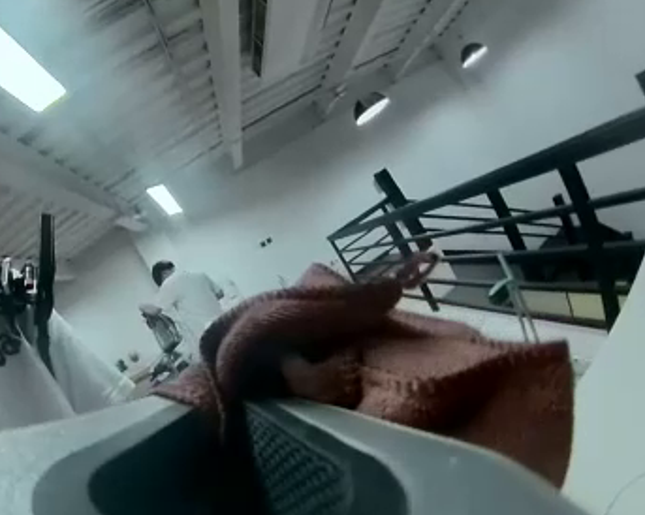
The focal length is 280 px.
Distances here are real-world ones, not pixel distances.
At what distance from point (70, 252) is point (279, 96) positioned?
4167 millimetres

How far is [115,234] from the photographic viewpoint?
3.833m

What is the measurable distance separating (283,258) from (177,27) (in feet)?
11.632

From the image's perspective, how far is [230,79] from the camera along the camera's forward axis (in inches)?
87.56

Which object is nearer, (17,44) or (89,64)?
(17,44)

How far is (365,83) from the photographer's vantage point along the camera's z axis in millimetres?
4907

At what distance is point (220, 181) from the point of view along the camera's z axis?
4.344 meters

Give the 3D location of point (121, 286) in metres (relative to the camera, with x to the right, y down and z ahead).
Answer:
(-3.233, 0.518, 3.852)

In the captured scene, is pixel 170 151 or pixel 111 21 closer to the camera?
pixel 111 21

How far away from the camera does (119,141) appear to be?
2.253m

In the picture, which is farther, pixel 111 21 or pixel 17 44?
pixel 111 21

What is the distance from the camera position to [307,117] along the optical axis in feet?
15.437

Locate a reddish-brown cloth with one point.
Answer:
(375, 363)

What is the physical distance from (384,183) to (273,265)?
209.6 centimetres

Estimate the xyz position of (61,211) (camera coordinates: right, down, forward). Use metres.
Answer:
(-3.032, -0.557, 2.399)

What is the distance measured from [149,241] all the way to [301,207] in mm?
2595

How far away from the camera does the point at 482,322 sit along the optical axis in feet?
5.923

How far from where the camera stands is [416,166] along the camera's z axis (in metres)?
5.023
